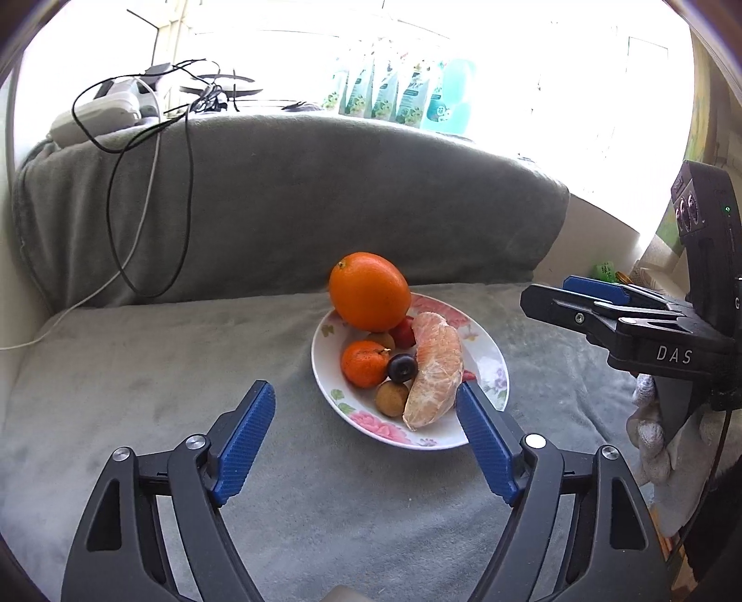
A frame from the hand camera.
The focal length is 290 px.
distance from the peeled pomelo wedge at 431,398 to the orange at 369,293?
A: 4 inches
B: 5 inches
A

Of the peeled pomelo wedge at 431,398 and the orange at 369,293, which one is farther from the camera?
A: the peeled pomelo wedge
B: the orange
B

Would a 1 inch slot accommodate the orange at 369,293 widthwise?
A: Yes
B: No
B

